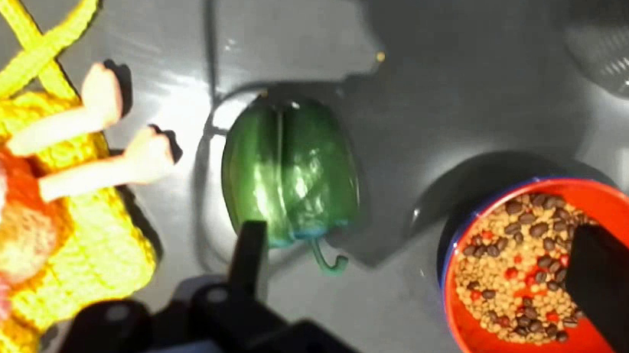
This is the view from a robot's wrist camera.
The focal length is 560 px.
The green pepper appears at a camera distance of 28.4cm.
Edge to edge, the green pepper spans 7.3cm.
